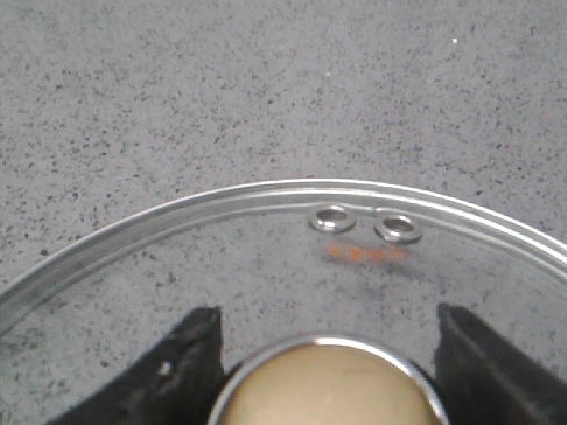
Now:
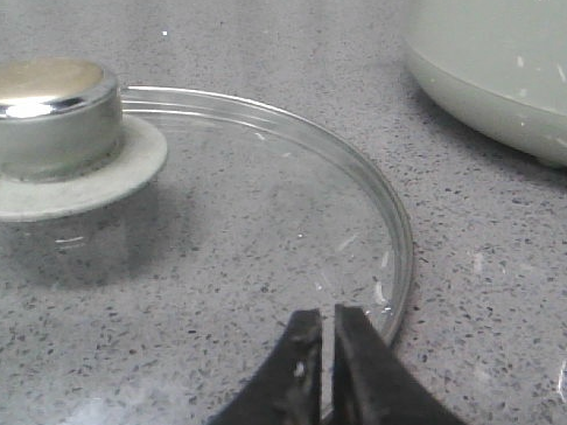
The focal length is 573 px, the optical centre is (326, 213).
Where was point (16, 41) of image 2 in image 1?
[278, 36]
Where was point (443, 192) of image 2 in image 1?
out of view
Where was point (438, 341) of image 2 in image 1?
out of view
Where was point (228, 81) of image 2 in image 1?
[543, 170]
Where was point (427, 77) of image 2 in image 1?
out of view
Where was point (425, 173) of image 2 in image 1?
out of view
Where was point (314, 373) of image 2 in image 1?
on the gripper
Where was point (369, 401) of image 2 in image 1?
on the gripper
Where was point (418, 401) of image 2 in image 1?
on the gripper
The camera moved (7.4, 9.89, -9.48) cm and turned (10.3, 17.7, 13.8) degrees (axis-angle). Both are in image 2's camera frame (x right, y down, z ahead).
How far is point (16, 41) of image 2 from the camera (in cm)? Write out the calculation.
Same point in image 1: (278, 36)
Lens distortion: small
With the camera's turn undone = (278, 36) rotated by (-10.3, -17.7, -13.8) degrees = (64, 173)
Parallax in y = 173 - 41 = 132 px
Pixels from centre = 173 - 213 = -40 px
Depth = (focal length * move down - pixels from centre * move ahead) / parallax = (573 * 9.89 - (-40) * (-9.48)) / 132 = (5666.97 - 379.2) / 132 = 5287.77 / 132 = 40.1 cm
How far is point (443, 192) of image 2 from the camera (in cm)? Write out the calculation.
Same point in image 1: out of view, so can't triangulate
Depth by eye ~ 26.1 cm
